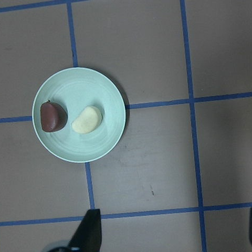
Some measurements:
Up or down, going by the wrist camera, to point the end effector at the cream bun at pixel (87,119)?
up
What advance is still needed to bring the fingertips level with the cream bun at pixel (87,119), in mm? No need to be exact.
340 mm
By how much, and which way, is the cream bun at pixel (87,119) off to the side of the gripper, in mm? No need to be exact.
left by 150 mm
